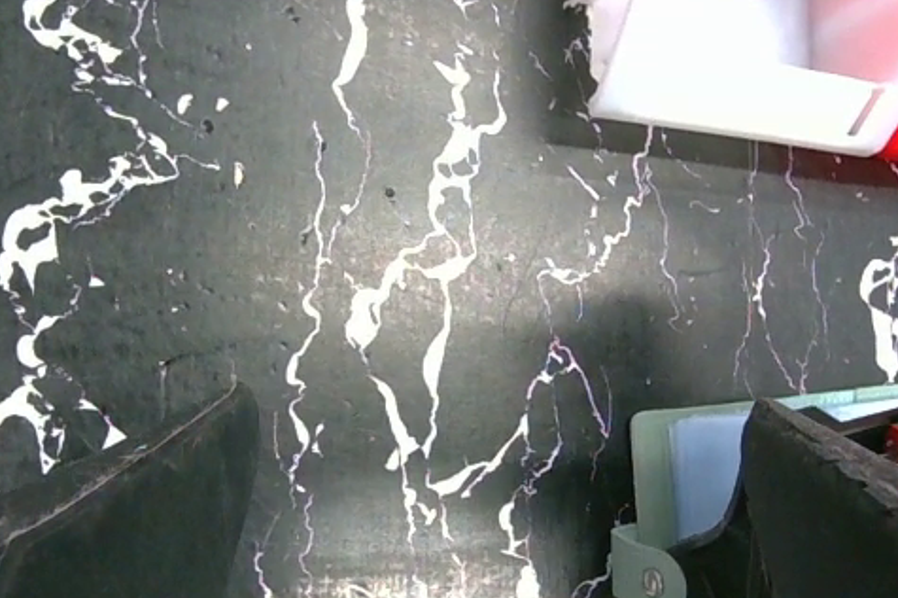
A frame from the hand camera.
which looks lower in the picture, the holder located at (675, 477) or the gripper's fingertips The holder located at (675, 477).
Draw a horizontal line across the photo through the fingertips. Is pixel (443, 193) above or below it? Above.
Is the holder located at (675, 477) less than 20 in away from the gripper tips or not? Yep.
